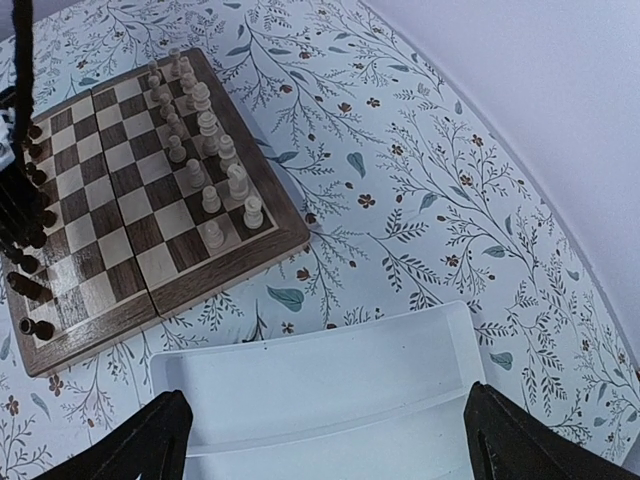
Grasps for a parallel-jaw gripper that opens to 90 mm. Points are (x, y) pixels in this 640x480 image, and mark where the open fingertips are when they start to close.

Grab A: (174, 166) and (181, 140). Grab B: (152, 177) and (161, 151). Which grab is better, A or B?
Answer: A

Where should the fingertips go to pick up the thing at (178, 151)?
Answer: [[172, 170], [181, 136]]

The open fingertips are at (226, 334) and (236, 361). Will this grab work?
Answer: Yes

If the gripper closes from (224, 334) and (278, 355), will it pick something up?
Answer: No

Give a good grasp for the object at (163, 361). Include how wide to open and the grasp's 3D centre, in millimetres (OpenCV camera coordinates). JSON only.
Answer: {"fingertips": [[251, 328], [261, 359]], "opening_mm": 27, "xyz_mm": [-54, 88, 268]}

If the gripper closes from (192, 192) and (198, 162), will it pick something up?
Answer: Yes

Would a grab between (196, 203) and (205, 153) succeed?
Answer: No

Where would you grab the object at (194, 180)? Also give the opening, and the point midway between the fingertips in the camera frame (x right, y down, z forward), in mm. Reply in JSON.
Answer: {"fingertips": [[182, 177], [210, 177]], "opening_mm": 25, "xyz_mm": [-111, -53, 284]}

